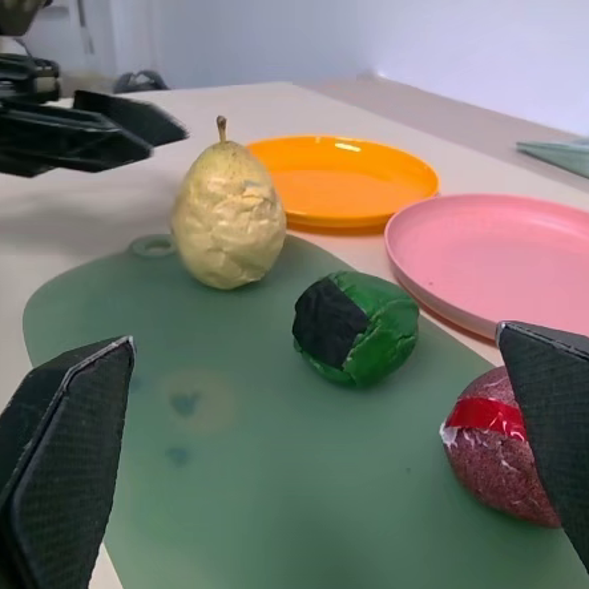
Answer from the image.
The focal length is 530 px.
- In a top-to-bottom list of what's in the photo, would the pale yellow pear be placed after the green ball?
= no
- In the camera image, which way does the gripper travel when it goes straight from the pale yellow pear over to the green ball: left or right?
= right
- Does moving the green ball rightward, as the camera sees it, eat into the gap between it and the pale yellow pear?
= no
